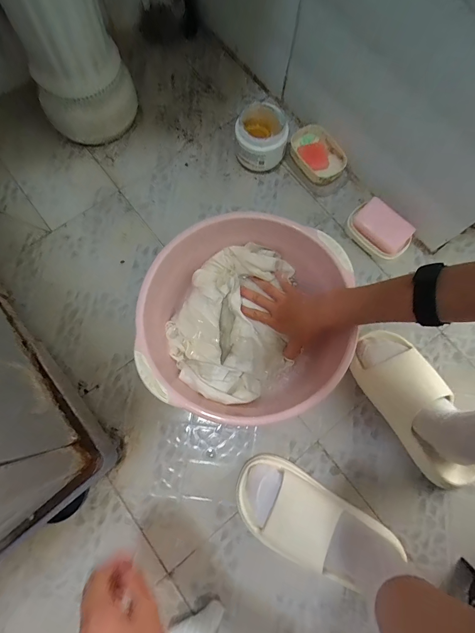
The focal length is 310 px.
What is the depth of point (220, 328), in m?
0.477
